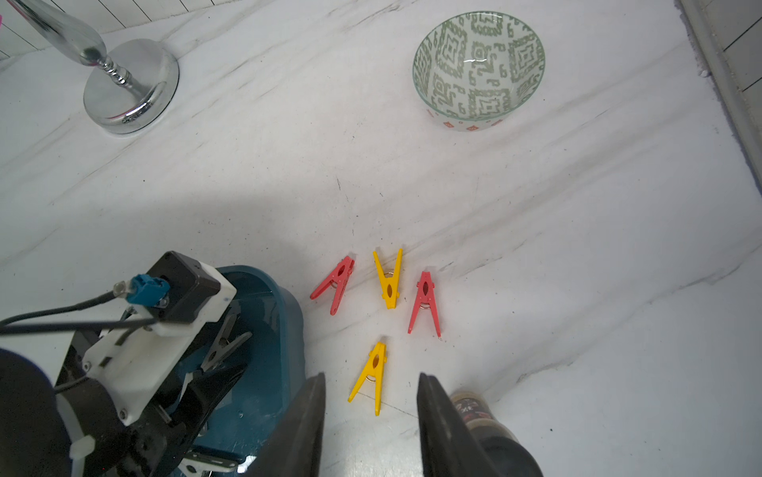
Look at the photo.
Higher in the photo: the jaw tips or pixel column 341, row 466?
The jaw tips.
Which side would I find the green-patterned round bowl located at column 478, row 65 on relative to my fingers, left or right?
Right.
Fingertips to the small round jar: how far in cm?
14.4 centimetres.
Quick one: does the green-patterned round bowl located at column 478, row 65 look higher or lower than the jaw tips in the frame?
Higher.
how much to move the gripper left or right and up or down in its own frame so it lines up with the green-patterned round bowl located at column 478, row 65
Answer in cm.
11.6 centimetres right; 11.6 centimetres up.
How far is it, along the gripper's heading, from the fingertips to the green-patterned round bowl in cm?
28.6 centimetres.
